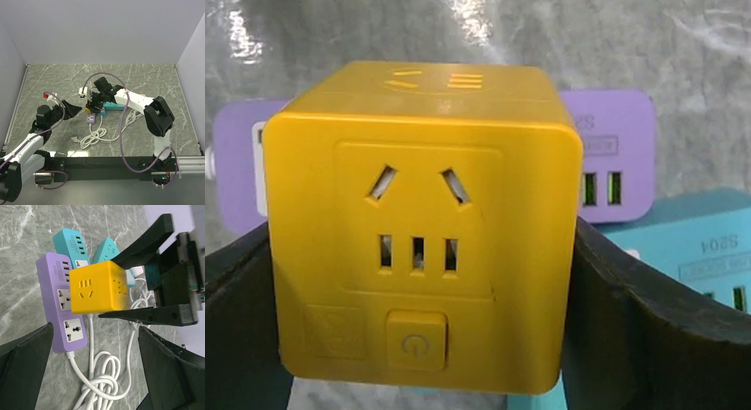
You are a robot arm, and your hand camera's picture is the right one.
- Width of the yellow cube socket at pixel (421, 233) please. Round it.
- The width across the yellow cube socket at pixel (421, 233) works out to 6 cm.
- Give me the range from the camera to the yellow cube socket at pixel (421, 233). Round it.
- Looking through the camera, the yellow cube socket at pixel (421, 233) is about 10 cm away.
